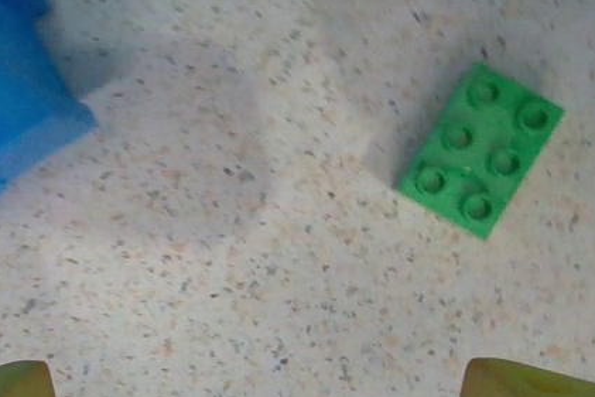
the green brick broader than 4.8 cm
Write 1 for yes and 0 for no.
=> 0
What's the end-to-end length of the green brick? Reply in plain English.
=> Roughly 4.8 cm at its longest.
